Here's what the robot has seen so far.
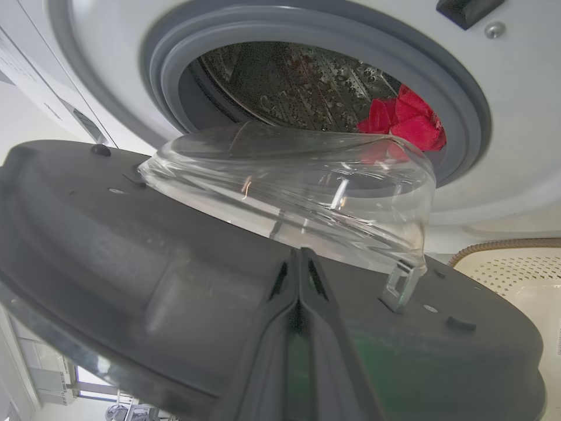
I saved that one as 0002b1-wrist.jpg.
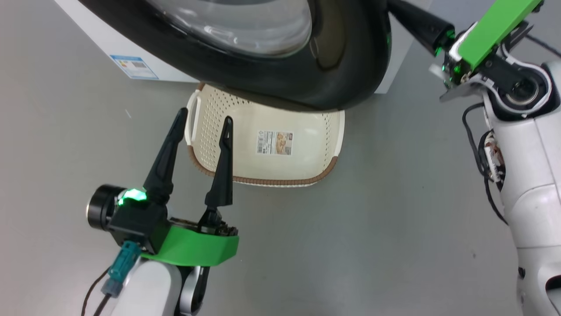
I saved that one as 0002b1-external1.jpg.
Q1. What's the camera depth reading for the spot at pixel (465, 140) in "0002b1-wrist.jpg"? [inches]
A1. 9 inches

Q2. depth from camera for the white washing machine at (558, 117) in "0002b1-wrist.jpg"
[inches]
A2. 7 inches

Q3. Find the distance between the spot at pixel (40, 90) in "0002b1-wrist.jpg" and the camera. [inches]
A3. 14 inches

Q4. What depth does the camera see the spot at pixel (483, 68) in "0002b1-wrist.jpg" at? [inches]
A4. 7 inches

